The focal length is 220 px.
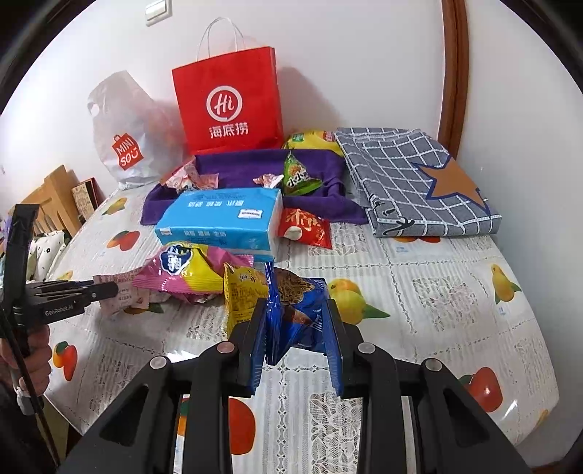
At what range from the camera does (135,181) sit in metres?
0.47

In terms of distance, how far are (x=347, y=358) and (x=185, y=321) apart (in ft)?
0.65

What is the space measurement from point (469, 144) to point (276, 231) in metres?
0.58

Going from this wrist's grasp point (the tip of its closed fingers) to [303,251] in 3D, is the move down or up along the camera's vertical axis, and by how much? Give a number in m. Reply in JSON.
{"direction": "up", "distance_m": 0.032}

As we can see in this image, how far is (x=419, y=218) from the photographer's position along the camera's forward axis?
0.893ft

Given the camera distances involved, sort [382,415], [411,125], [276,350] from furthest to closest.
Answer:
[411,125]
[276,350]
[382,415]

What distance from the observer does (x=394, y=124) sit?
51.6 centimetres

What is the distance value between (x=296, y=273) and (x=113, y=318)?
24.4 cm

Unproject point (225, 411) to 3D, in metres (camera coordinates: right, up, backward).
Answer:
(-0.020, -0.045, -0.048)

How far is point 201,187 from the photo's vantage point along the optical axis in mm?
362

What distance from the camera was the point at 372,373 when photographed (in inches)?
2.43

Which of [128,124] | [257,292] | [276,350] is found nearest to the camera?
[276,350]

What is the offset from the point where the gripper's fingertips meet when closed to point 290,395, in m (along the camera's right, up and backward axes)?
(-0.006, -0.087, -0.029)

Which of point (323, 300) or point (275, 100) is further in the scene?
point (275, 100)

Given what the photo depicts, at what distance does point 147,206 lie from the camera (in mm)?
336

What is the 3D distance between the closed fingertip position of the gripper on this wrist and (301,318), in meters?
0.03

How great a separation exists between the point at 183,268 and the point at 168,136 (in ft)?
1.44

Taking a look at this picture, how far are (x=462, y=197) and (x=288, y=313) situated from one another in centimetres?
38.2

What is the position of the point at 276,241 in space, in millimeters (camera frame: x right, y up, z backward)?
(-24, 7, -267)

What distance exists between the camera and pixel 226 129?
437mm

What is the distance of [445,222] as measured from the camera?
0.28 meters

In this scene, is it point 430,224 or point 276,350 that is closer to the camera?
point 276,350

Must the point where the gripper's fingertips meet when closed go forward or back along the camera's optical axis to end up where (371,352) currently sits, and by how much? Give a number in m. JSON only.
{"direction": "back", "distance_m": 0.056}

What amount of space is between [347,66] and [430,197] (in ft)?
1.29

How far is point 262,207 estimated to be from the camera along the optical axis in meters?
0.25

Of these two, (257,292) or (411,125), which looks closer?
(257,292)

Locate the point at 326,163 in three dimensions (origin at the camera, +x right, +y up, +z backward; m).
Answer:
(0.060, 0.169, -0.422)
